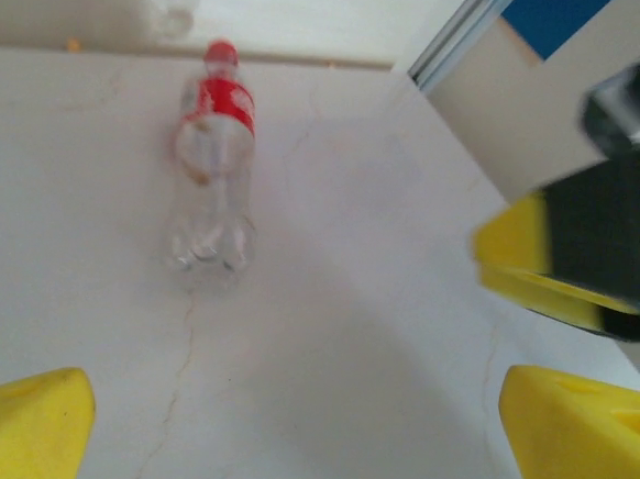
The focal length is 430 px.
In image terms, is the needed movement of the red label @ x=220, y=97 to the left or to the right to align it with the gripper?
Right
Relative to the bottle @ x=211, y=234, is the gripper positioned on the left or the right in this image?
Right
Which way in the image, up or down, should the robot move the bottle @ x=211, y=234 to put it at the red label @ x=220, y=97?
Up
